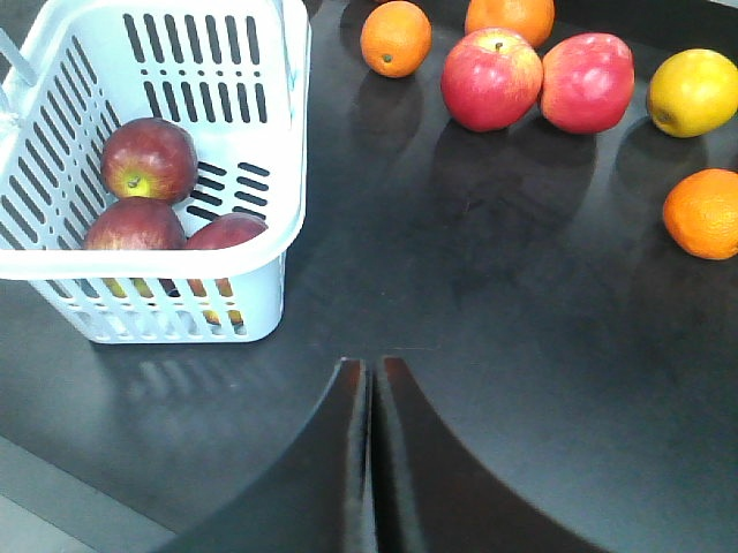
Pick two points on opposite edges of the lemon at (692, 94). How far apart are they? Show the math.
Actual size ~ 8.3 cm
Opposite edges: (692, 48), (692, 136)
Size in pixels = 136 - 48 = 88 px
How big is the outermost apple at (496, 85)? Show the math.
Actual size ~ 9.4 cm
Opposite edges: (455, 44), (523, 113)
Size in pixels = sqrt((523 - 455)**2 + (113 - 44)**2) = 97 px
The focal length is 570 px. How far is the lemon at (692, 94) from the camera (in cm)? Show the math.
Depth = focal length * actual size / size in pixels = 570 * 8.3 / 88 = 53.8 cm
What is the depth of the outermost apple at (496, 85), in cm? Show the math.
Depth = focal length * actual size / size in pixels = 570 * 9.4 / 97 = 55.2 cm
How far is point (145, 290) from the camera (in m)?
0.361
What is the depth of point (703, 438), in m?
0.415
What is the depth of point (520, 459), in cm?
40.2
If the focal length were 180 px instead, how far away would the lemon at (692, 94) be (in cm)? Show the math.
Depth = focal length * actual size / size in pixels = 180 * 8.3 / 88 = 17.0 cm
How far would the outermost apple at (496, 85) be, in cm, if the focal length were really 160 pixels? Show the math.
Depth = focal length * actual size / size in pixels = 160 * 9.4 / 97 = 15.5 cm
